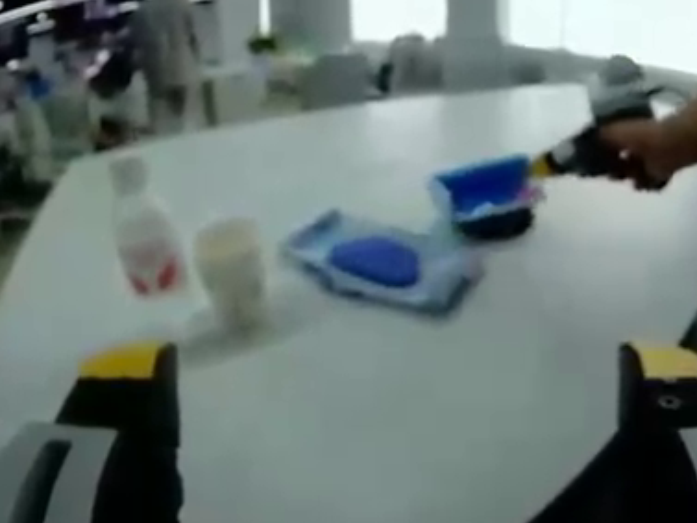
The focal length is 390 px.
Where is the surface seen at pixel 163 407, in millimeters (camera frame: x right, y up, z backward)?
(-46, -38, -86)

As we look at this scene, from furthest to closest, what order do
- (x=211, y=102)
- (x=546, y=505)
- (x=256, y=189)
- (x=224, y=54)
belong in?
(x=224, y=54)
(x=211, y=102)
(x=256, y=189)
(x=546, y=505)

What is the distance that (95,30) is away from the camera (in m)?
2.232

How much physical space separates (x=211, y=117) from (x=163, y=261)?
306.9 cm

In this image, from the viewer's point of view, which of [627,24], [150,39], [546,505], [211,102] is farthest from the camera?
[211,102]

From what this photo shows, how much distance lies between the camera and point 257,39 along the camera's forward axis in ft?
10.615

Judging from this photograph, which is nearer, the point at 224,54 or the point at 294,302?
the point at 294,302

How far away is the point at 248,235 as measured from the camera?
0.350 meters

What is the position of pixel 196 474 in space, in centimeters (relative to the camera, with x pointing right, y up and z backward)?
(-10.6, -15.1, -22.9)

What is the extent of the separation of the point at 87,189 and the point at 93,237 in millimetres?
264

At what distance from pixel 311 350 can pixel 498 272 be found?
21.7cm

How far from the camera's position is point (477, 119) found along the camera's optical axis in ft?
3.369

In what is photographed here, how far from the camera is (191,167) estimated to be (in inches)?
30.54

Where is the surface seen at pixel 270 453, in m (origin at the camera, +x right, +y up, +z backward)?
(-0.056, -0.135, -0.248)

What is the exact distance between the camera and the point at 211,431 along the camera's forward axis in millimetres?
261

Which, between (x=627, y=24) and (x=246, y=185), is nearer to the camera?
(x=246, y=185)

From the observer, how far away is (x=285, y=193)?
632 millimetres

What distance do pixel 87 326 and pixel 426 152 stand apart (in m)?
0.684

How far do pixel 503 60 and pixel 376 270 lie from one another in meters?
1.748

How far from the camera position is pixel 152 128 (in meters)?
2.267

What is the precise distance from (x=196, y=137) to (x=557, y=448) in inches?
41.41

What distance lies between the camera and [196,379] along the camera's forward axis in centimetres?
30.5

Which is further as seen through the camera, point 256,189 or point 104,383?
point 256,189
